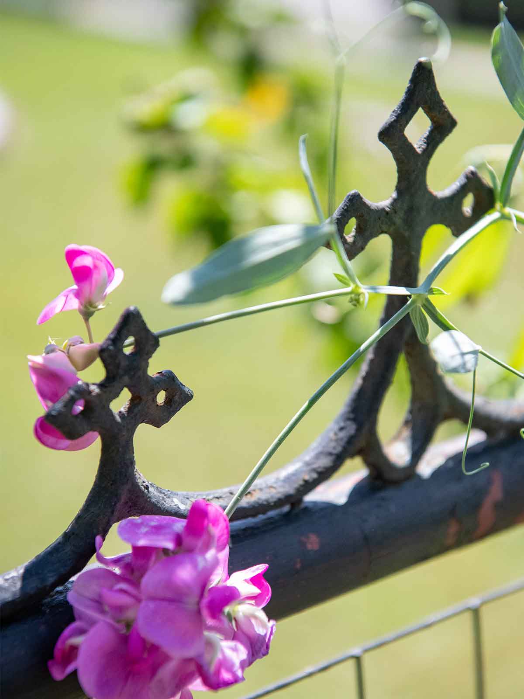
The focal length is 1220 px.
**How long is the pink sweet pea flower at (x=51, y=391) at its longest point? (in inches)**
1.1 inches

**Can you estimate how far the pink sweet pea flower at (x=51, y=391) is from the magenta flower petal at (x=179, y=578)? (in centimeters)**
6.5 centimeters

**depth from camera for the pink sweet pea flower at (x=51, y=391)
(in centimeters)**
34.2 centimeters

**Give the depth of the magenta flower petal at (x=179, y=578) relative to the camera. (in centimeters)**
32.0 centimeters

